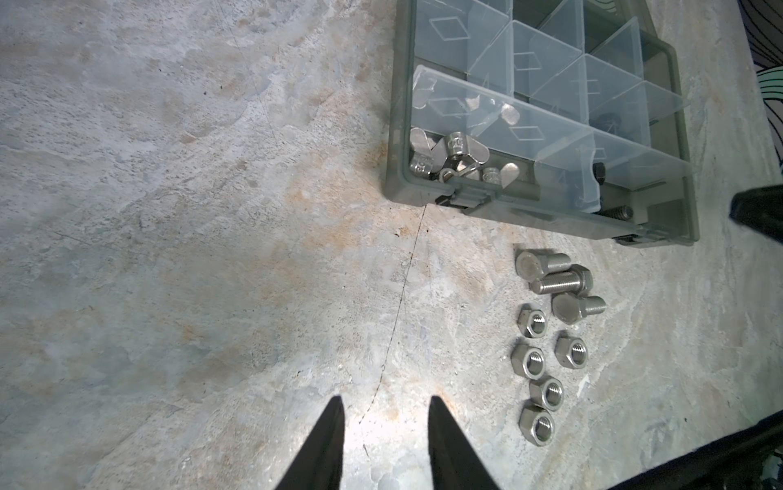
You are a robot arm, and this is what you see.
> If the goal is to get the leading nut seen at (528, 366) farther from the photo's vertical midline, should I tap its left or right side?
left
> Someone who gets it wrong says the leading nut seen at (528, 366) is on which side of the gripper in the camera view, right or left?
left
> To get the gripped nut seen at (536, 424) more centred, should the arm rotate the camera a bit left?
no
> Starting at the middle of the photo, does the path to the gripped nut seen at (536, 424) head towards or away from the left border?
away from
